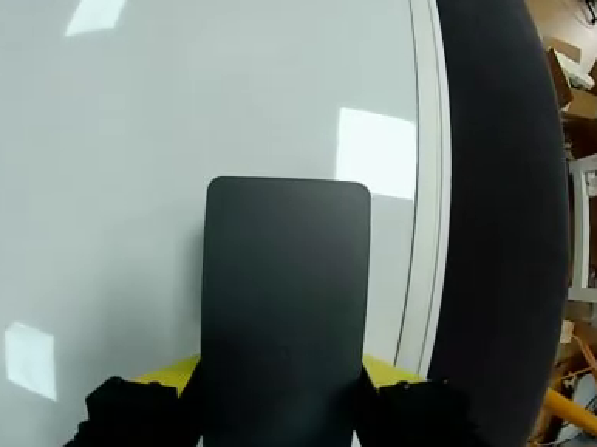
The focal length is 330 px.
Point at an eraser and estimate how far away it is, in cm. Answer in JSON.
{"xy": [283, 300], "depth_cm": 8.8}
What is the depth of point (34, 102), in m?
0.133
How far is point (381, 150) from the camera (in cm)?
13.3
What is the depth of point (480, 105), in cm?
13.6
